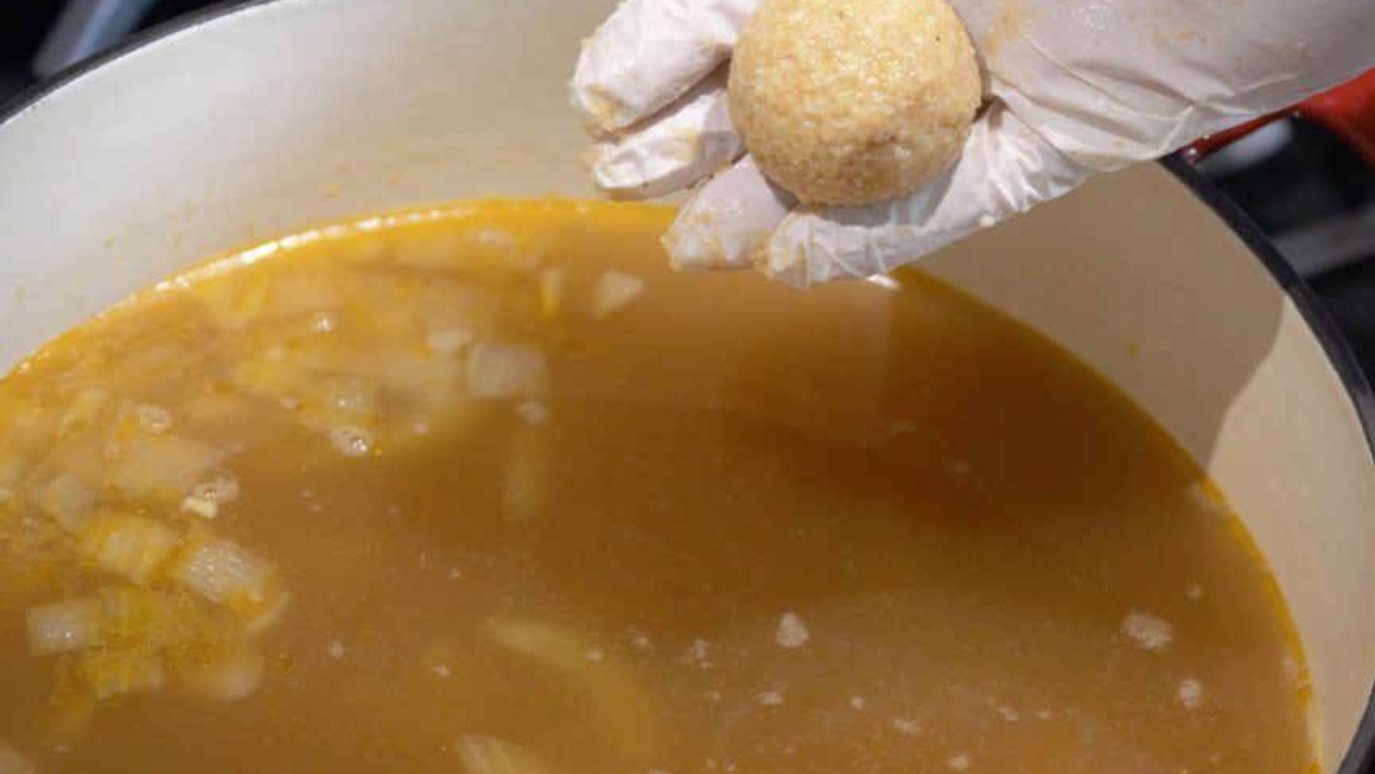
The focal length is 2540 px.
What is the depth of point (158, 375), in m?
0.496
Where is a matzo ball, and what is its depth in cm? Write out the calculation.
Position in the image: (855, 82)
Endpoints: (740, 132), (965, 35)
Apparent size = √((965 − 740)² + (132 − 35)²) = 245 px
Real size ≈ 4.1 cm
Distance from the camera = focal length × real size / apparent size = 2540 × 4.1 / 245 = 42.5 cm
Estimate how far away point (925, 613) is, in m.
0.464
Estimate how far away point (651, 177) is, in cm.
44.8
